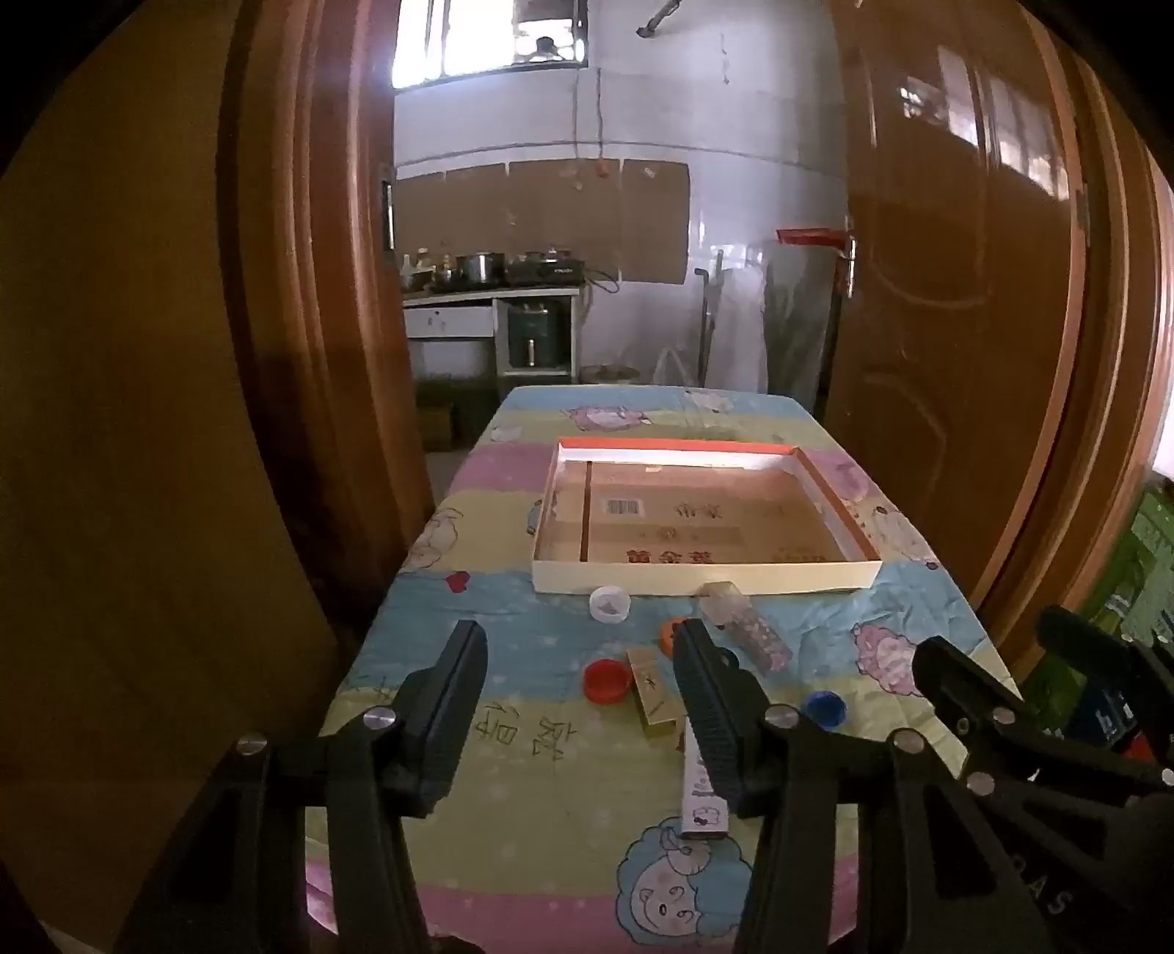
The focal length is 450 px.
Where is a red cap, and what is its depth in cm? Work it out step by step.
Position in the image: (609, 677)
Edges: (582, 681), (632, 681)
Span in pixels = 632 - 582 = 50 px
True span ~ 3.1 cm
Distance from the camera = focal length * true span / span in pixels = 450 * 3.1 / 50 = 27.9 cm
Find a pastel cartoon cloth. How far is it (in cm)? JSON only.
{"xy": [556, 846], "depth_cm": 18.7}
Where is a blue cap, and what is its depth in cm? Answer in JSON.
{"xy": [825, 707], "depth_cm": 23.9}
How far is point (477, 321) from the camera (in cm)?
171.0
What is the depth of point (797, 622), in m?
0.315
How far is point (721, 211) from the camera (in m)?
1.799
